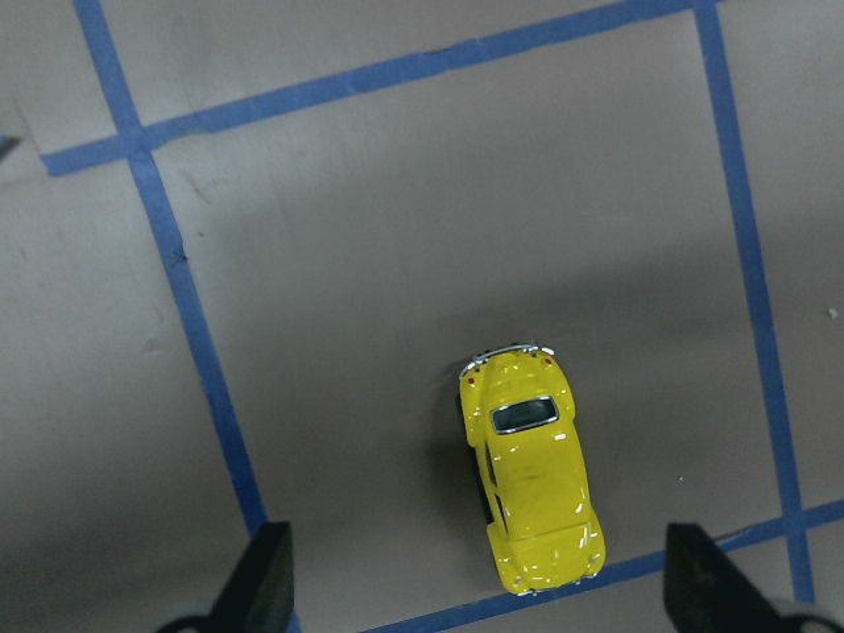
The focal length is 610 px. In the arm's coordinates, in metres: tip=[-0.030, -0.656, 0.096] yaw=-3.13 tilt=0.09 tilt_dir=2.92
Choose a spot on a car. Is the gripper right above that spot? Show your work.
Car: at (517, 402)
Spot straight below the gripper: (433, 414)
Error right in the image ≈ 0.031 m
Error up in the image ≈ 0.012 m
Image right, in the arm's axes = (cos(yaw), sin(yaw)) = (cos(-3.13), sin(-3.13)) = (-1.000, -0.012)
Image up, in the arm's axes = (-sin(yaw), cos(yaw)) = (0.012, -1.000)
Move = error right × image right + error up × image up = 0.031 × (-1.000, -0.012) + 0.012 × (0.012, -1.000) = (-0.031, -0.012) m
New position = tip + move = (-0.030, -0.656) + (-0.031, -0.012) = (-0.061, -0.668) m
Length of the move = √((-0.031)² + (-0.012)²) = 0.033 m
Lined up (within 0.02 m)? 0.033 ≥ 0.02, so no
